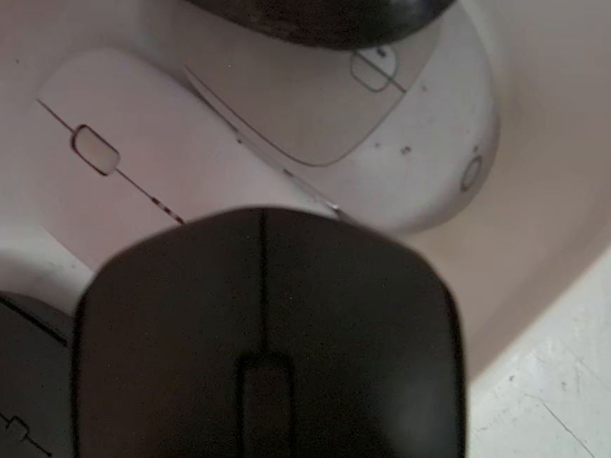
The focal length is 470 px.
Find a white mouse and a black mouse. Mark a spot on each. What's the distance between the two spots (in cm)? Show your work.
White mouse: at (379, 121), depth ≈ 12.1 cm
Black mouse: at (272, 378), depth ≈ 6.2 cm
Offset in the image plane ≈ 5.8 cm
Depth offset = 12.1 − 6.2 = 5.9 cm
Distance = √(offset in the image plane² + depth offset²) = √(5.8² + 5.9²) = 8.3 cm
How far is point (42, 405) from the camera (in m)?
0.148
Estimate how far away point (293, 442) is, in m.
0.063
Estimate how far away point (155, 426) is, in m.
0.065
